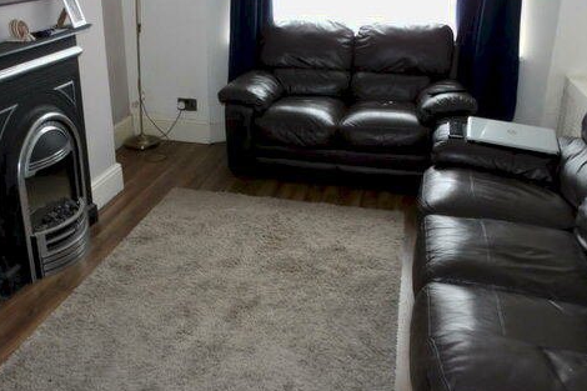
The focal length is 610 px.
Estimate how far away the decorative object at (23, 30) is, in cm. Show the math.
Edges: (9, 32), (32, 32)
Actual size ≈ 9.6 cm
Apparent size = 32 − 9 = 23 px
Depth = focal length × actual size / apparent size = 610 × 9.6 / 23 = 254.6 cm
